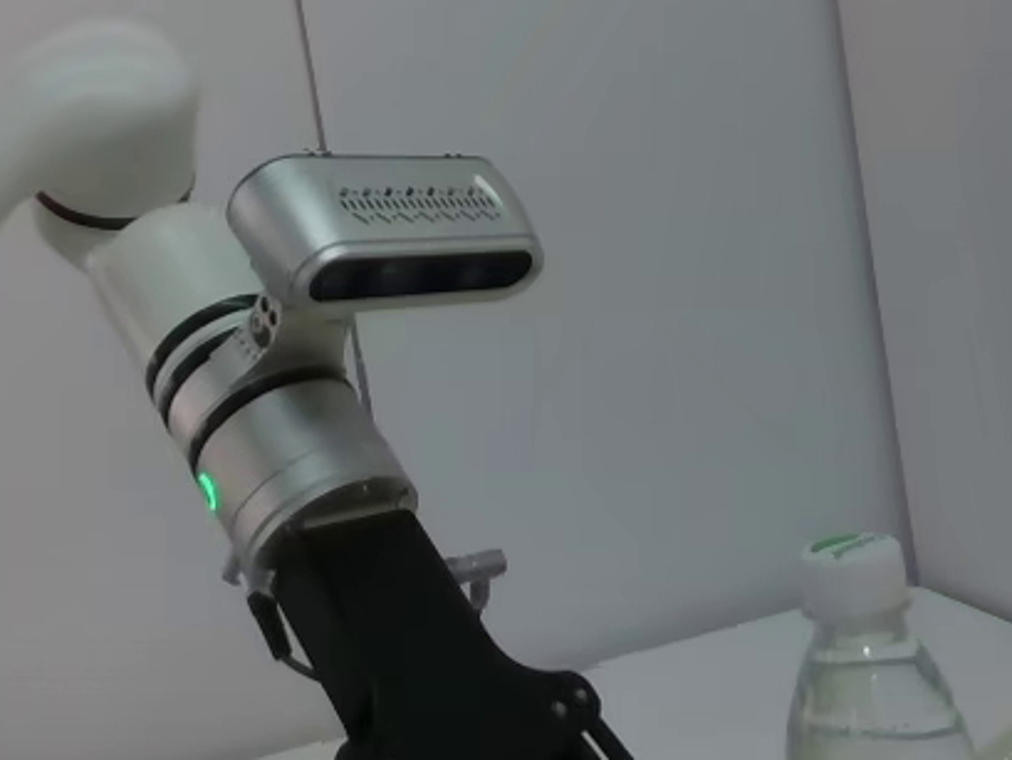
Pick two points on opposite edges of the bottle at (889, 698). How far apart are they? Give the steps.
Actual size ≈ 4.8 cm
Edge pixels: (793, 698), (951, 698)
Size in pixels = 951 − 793 = 158 px
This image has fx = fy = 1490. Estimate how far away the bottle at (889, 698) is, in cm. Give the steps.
Distance from the camera = focal length × actual size / size in pixels = 1490 × 4.8 / 158 = 45.3 cm
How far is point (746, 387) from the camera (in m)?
0.975
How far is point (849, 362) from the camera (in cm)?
100.2
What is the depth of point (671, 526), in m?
0.961
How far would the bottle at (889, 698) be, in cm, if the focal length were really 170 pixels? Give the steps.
Distance from the camera = focal length × actual size / size in pixels = 170 × 4.8 / 158 = 5.2 cm
